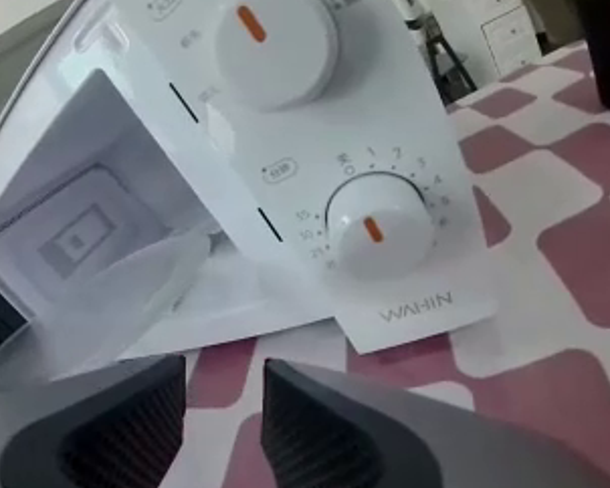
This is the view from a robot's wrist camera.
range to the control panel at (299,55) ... 7.4 centimetres
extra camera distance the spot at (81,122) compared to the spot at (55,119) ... 4.3 centimetres
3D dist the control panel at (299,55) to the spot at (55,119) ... 15.6 centimetres
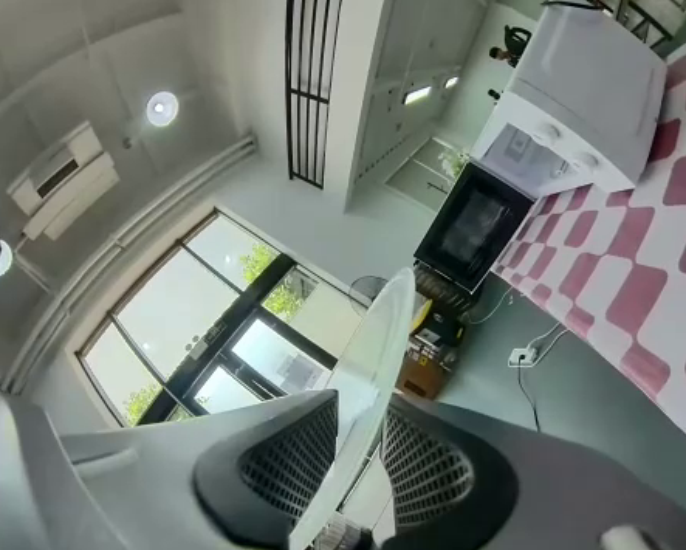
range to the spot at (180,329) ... 322.3 centimetres
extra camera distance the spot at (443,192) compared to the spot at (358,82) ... 226.2 centimetres
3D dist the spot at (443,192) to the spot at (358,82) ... 303.3 centimetres
